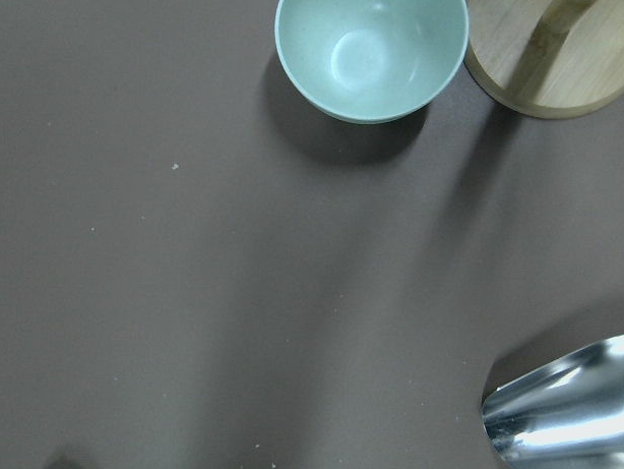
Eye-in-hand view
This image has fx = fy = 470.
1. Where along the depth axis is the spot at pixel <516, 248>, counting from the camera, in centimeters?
36 centimeters
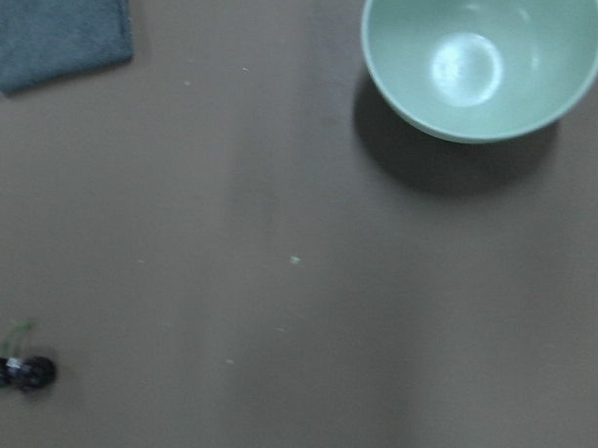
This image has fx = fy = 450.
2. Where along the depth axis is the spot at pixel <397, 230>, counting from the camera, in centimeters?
31 centimeters
